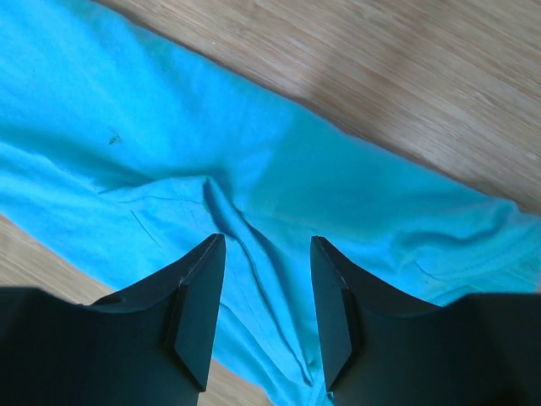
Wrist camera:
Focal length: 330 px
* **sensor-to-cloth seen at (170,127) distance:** 0.193 metres.
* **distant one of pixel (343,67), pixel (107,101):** Pixel (107,101).
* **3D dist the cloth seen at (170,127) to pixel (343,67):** 0.102 metres.
